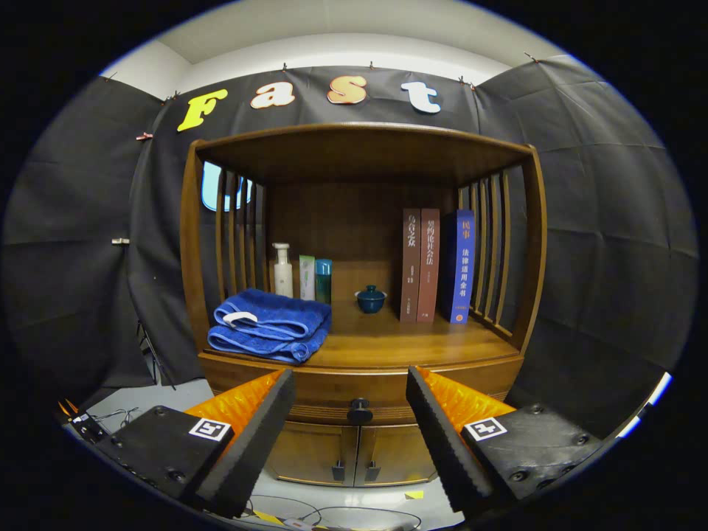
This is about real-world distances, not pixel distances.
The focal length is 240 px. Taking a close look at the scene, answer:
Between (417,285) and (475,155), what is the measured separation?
0.34 m

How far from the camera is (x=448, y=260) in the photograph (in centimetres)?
54.5

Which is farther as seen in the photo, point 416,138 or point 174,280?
point 174,280

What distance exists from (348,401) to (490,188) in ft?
1.99

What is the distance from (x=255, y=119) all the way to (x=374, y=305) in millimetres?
1295

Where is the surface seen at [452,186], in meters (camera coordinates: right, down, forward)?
(0.298, -0.279, 0.658)

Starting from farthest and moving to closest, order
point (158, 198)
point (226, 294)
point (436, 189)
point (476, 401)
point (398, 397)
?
1. point (158, 198)
2. point (436, 189)
3. point (226, 294)
4. point (398, 397)
5. point (476, 401)

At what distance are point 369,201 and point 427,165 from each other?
0.24 metres

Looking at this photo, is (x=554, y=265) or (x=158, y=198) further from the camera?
(x=158, y=198)

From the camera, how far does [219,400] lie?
0.273 ft

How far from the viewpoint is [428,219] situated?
514 millimetres

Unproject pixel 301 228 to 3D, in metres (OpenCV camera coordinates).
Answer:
(-0.159, -0.130, 0.712)

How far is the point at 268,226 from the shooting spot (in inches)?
28.01

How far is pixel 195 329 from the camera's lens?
1.162 ft

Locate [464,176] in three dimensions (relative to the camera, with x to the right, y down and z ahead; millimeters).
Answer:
(288, -268, 544)

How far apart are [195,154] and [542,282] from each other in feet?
2.22

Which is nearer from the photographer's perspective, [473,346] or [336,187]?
[473,346]

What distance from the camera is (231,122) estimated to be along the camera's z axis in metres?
1.03

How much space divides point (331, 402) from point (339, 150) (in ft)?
1.71

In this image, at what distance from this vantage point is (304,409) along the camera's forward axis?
34.1 cm

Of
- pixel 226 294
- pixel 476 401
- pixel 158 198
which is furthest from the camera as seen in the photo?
pixel 158 198

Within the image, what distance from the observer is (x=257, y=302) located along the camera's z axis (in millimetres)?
434

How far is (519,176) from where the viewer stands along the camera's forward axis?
0.80 metres
